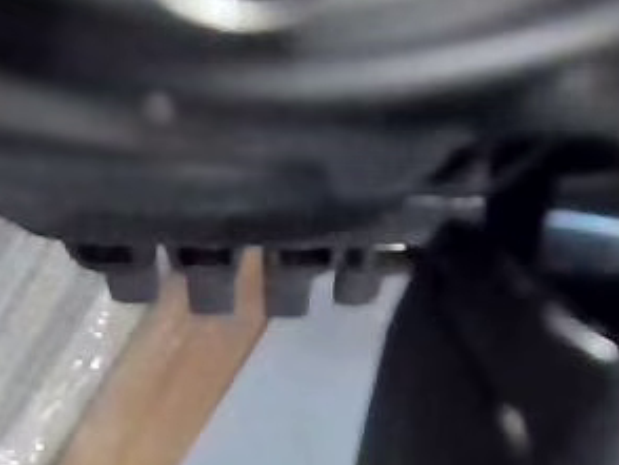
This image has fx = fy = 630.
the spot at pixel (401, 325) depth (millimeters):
64
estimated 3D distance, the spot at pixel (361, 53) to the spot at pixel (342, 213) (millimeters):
25
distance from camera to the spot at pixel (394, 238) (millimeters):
81
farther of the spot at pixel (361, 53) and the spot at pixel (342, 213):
spot at pixel (342, 213)
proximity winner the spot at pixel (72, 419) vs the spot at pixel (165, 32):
spot at pixel (165, 32)
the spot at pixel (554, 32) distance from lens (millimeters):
44
